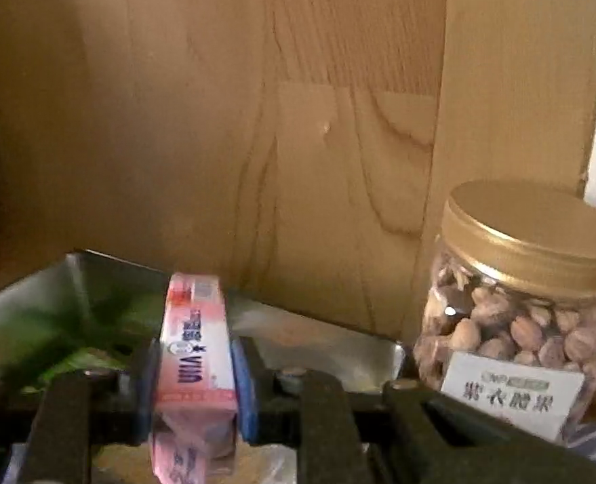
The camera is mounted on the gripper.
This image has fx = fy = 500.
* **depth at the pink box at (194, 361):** 11.5 cm
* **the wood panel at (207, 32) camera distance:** 25.6 cm
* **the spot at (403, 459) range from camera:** 7.5 cm
